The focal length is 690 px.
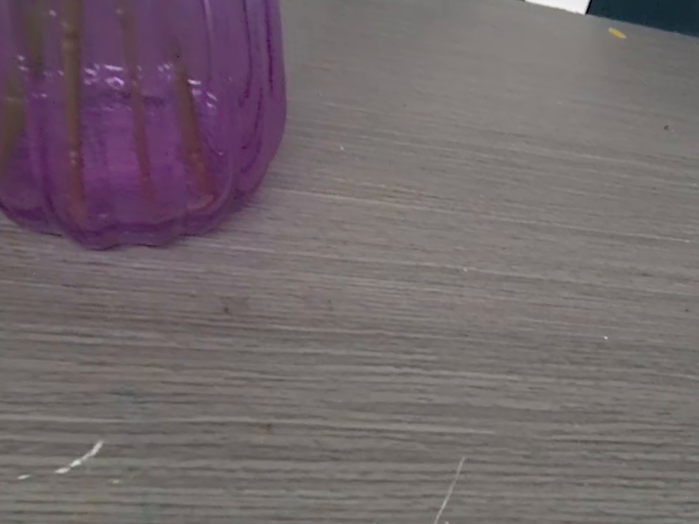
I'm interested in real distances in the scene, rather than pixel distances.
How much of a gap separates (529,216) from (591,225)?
0.089ft

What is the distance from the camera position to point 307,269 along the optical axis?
0.239m

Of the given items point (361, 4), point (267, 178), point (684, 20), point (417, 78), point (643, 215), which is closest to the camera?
point (267, 178)

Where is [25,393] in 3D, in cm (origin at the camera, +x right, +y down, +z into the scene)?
(-8.4, 3.4, 19.2)

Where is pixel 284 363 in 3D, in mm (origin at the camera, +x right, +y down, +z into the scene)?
(-19, 30, 210)

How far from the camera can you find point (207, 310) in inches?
8.69

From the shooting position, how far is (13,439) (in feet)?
0.600

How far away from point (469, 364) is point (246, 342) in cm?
7.0

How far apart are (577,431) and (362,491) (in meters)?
0.072

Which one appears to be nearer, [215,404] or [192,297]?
[215,404]

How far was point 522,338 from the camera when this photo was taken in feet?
0.754

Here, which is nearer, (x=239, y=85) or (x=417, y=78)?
(x=239, y=85)

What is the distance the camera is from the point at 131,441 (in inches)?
7.31

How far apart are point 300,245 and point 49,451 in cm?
10.0

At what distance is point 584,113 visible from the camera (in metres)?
0.344

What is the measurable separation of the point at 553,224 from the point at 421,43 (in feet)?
0.445

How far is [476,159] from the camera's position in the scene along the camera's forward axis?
0.300 meters

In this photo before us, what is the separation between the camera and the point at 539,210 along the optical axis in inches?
11.10

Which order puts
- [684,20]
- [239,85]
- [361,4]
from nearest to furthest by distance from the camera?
[239,85]
[361,4]
[684,20]

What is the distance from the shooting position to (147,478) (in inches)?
7.03

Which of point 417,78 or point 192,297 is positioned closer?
point 192,297

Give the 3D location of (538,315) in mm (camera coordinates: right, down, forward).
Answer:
(68, 19, 238)
